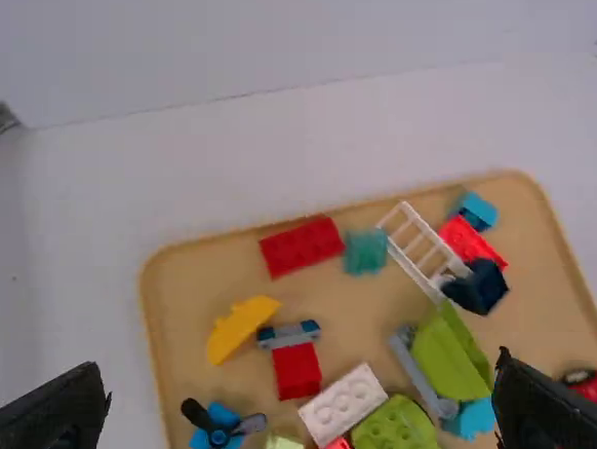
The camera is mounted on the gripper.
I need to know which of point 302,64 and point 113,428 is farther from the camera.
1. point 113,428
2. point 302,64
2

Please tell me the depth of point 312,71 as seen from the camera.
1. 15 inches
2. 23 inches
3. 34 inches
1

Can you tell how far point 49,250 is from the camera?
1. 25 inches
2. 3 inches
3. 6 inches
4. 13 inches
4

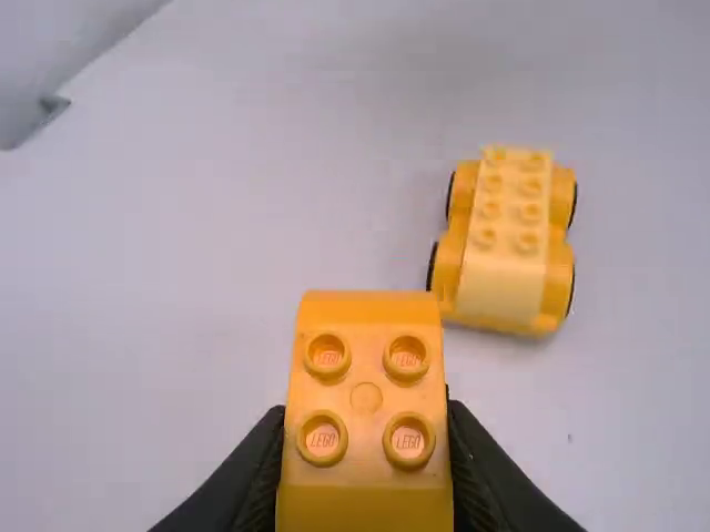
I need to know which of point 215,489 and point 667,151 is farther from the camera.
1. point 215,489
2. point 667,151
2

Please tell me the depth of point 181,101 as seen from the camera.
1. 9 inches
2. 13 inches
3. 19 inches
2

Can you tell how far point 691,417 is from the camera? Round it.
6 inches.

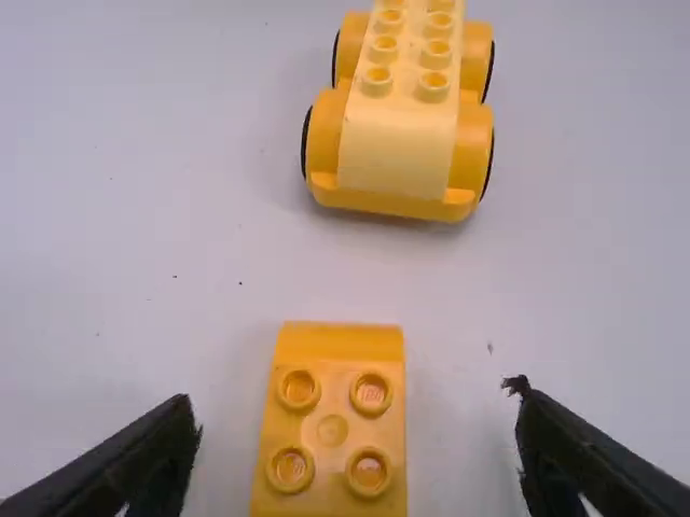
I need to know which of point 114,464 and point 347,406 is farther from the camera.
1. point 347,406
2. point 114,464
1

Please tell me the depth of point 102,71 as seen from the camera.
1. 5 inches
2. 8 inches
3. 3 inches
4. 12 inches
2

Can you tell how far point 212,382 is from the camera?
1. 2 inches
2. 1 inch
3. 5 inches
3

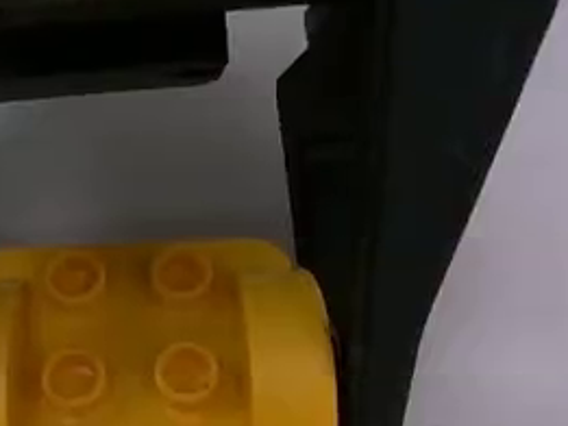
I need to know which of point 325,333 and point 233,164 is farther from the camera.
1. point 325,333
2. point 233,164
2

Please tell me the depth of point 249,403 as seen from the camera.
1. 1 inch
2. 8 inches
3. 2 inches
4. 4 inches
4

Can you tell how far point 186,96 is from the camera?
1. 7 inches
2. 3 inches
1

